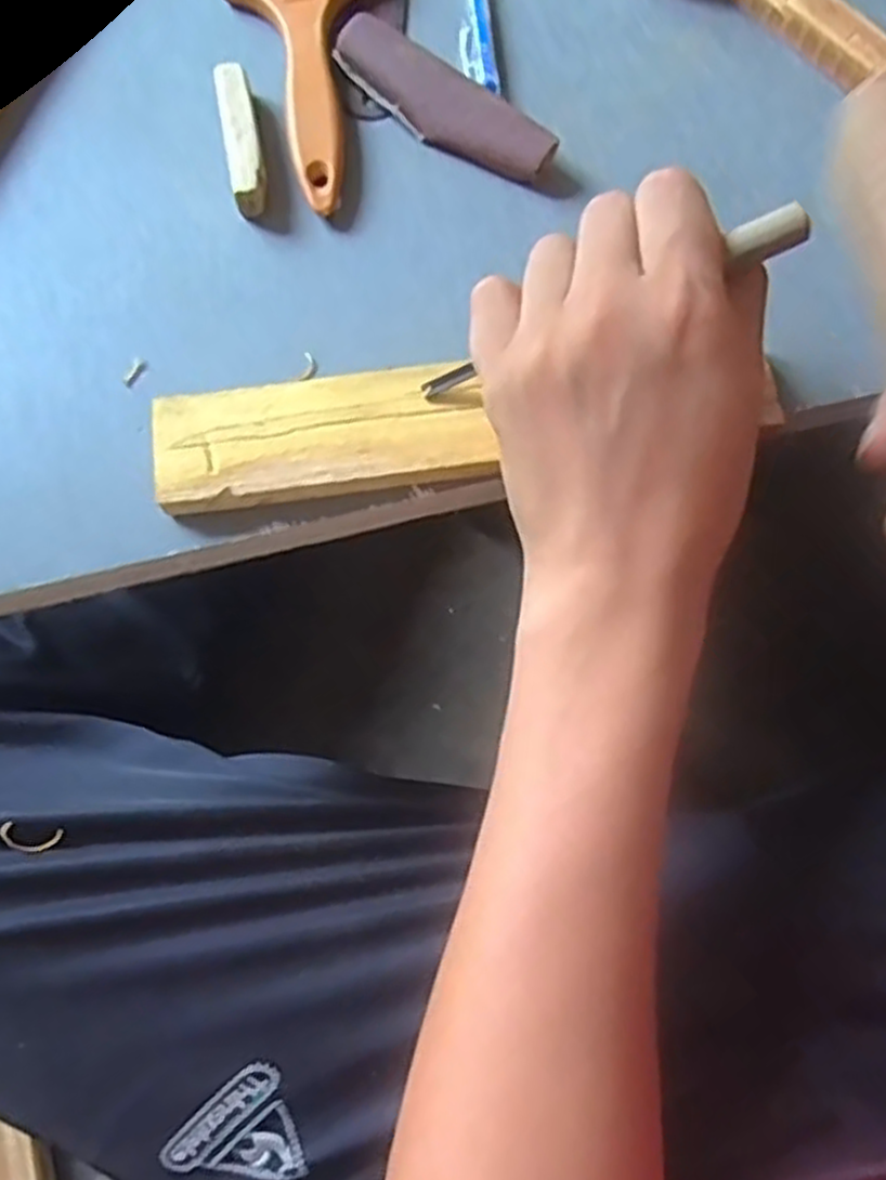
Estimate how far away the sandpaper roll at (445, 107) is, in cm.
34.5
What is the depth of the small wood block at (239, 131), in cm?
34.1
